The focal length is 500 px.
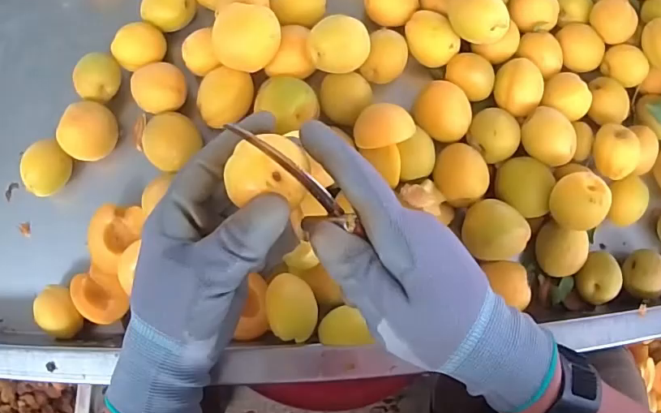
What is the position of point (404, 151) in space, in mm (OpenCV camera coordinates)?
(52, -39, 353)

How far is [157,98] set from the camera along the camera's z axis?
1.191 ft

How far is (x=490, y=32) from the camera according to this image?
35.5cm

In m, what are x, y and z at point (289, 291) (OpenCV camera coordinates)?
(-0.027, 0.055, 0.321)

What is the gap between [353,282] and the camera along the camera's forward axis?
9.37 inches

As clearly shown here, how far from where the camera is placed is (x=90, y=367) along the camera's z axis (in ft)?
1.03

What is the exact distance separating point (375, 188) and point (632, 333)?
262mm

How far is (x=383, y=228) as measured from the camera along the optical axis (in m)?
0.24

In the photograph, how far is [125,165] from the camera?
0.41 meters

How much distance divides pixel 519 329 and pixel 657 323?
188 mm

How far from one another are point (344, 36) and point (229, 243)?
18.2 centimetres

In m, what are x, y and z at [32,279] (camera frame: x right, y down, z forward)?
(-0.252, 0.058, 0.365)

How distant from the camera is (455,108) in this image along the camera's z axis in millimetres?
368

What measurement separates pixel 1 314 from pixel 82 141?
17.1 centimetres

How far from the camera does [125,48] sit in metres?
0.36

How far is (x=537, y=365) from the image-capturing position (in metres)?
0.24
